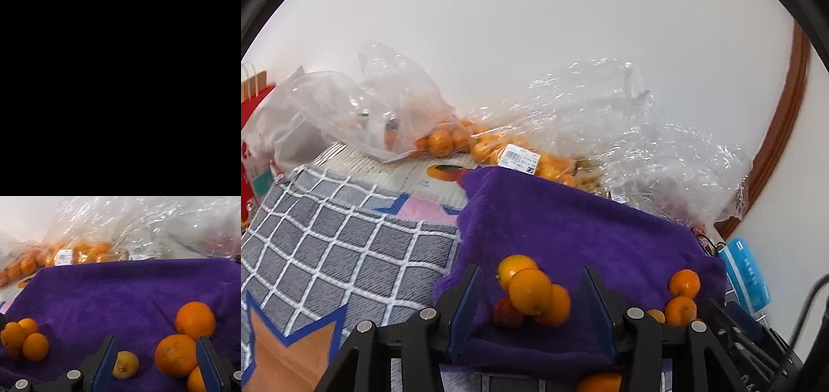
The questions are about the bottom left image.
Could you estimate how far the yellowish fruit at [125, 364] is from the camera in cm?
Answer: About 15.6 cm.
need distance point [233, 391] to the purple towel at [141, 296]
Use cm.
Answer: About 19.9 cm.
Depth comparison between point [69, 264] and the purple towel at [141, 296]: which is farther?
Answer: Point [69, 264].
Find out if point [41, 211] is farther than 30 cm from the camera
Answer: Yes.
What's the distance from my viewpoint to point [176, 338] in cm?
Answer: About 15.6 cm.
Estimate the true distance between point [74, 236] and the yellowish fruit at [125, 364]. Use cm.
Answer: About 28.8 cm.
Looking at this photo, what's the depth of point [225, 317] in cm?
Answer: About 19.0 cm.
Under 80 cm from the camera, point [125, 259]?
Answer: Yes.
